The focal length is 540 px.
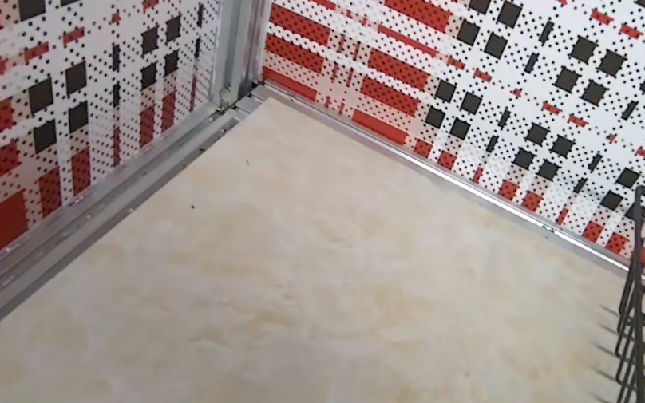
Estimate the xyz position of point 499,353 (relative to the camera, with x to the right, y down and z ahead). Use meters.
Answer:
(0.145, 0.116, 0.422)

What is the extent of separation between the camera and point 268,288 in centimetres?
42.6

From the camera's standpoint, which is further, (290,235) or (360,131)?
(360,131)

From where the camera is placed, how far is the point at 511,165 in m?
0.585

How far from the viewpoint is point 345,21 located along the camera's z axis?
1.873 ft

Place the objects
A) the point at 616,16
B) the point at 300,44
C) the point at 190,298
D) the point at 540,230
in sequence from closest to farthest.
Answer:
the point at 190,298, the point at 616,16, the point at 540,230, the point at 300,44

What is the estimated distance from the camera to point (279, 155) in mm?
536

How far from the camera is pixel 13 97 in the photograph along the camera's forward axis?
1.334 feet

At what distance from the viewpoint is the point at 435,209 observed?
1.738 feet

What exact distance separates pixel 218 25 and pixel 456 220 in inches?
12.20

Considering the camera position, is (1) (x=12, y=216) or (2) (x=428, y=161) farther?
(2) (x=428, y=161)

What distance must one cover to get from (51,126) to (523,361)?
1.318 ft

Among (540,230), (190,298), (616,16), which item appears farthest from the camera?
(540,230)

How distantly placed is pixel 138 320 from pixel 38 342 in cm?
5.3

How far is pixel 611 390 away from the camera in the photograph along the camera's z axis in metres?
0.416

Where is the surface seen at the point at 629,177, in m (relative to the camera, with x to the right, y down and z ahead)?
(0.333, -0.024, 0.529)

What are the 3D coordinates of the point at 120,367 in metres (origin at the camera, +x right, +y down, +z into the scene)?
(-0.118, 0.094, 0.367)

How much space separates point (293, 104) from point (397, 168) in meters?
0.145

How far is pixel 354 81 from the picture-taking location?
0.607 meters

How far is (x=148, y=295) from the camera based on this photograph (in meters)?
0.404

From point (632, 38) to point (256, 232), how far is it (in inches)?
14.87

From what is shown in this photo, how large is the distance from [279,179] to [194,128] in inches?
5.25

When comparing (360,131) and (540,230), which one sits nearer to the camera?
(540,230)
